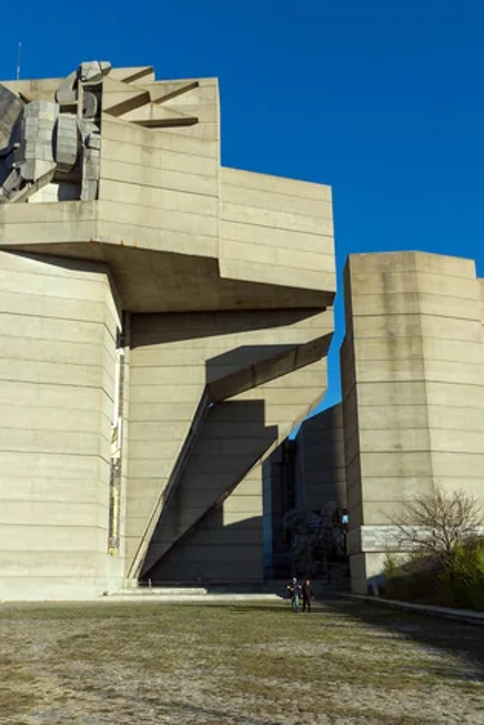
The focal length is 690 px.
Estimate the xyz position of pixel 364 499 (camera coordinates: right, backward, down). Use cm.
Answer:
(513, -2878, 575)

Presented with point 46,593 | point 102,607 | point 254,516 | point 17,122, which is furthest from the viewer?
point 254,516

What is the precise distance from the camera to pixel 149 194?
30.8 meters

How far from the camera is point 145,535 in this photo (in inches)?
1335

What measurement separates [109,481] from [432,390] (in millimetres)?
14988

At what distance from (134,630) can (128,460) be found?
21.0m

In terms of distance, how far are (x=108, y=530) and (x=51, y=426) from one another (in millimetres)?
5761

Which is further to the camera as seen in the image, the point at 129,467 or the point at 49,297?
the point at 129,467

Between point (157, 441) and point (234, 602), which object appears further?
point (157, 441)

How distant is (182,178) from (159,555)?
19290 mm

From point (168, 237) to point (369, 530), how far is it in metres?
15.2

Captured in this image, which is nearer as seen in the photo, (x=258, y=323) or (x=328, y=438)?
(x=258, y=323)

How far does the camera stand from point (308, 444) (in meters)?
53.0

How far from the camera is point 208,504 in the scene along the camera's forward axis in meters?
37.2

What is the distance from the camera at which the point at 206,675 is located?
833 centimetres

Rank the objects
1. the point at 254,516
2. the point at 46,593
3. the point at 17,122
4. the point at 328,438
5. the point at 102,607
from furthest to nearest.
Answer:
1. the point at 328,438
2. the point at 254,516
3. the point at 17,122
4. the point at 46,593
5. the point at 102,607

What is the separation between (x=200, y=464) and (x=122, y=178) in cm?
1578

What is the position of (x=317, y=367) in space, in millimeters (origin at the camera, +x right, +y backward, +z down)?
(4164, -38390, 312)

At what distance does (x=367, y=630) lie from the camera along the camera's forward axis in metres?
14.0

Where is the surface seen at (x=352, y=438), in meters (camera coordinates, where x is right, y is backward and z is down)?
(4.97, -31.09, 3.43)

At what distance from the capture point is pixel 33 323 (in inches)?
1134

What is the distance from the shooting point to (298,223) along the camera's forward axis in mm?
34679

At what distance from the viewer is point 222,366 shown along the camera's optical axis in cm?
3541
